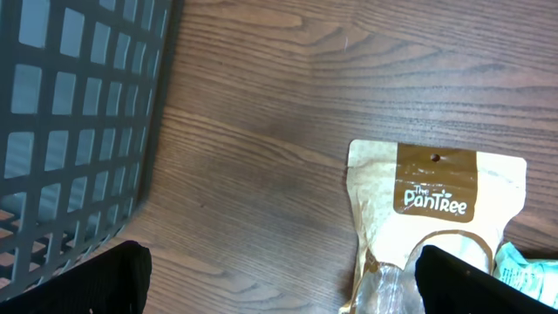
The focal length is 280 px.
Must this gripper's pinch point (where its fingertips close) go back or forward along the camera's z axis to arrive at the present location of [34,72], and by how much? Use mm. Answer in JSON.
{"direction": "forward", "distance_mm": 54}

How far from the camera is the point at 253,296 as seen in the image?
0.321 meters

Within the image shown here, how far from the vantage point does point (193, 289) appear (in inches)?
13.21

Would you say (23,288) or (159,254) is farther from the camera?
(159,254)

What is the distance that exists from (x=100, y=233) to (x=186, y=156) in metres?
0.111

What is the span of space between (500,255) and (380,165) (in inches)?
5.26

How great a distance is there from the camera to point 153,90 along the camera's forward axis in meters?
0.267

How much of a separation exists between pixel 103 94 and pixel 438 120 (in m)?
0.282

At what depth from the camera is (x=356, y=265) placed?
0.293m

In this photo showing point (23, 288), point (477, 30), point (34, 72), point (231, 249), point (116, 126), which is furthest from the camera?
point (231, 249)

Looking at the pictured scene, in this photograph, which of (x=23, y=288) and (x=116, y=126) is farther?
(x=116, y=126)

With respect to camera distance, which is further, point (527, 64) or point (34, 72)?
point (527, 64)

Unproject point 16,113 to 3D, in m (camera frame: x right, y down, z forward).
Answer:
(-0.137, -0.023, 0.145)

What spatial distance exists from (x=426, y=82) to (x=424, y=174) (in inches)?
3.36

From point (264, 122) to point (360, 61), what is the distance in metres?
0.111

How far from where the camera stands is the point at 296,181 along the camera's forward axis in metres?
0.296

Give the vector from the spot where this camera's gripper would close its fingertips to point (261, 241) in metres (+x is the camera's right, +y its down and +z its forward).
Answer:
(-0.021, 0.058, 0.216)

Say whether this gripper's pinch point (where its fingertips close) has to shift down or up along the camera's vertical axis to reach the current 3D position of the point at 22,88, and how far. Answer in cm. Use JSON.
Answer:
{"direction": "up", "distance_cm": 7.0}

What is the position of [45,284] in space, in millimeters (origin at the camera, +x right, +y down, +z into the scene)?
(-53, 29, 64)

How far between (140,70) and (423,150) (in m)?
0.261

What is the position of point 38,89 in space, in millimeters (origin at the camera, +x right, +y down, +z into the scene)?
(-133, -38, 154)

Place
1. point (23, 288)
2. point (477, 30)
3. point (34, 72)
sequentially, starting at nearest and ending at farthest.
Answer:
point (34, 72), point (23, 288), point (477, 30)

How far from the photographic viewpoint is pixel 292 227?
0.993 ft

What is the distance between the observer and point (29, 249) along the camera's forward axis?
0.578 ft

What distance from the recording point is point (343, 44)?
272mm

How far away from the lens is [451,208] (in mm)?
246

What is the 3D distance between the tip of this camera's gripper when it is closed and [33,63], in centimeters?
16.3
